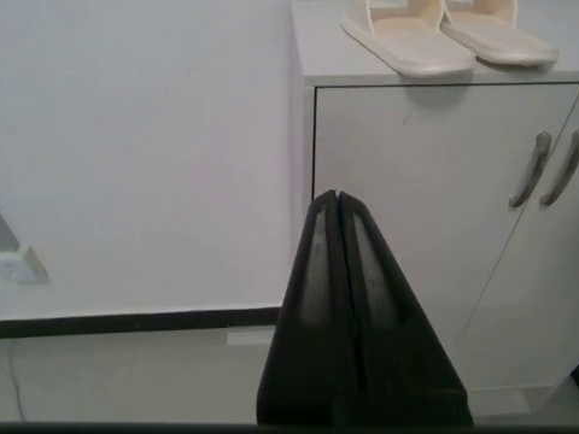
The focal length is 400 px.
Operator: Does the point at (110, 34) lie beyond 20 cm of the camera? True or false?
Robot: true
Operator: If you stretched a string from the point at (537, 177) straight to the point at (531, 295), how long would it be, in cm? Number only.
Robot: 21.0
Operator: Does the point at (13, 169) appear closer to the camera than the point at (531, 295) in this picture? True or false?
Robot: false
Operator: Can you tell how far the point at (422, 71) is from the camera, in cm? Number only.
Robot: 27.1
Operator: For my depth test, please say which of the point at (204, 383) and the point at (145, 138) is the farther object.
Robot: point at (204, 383)
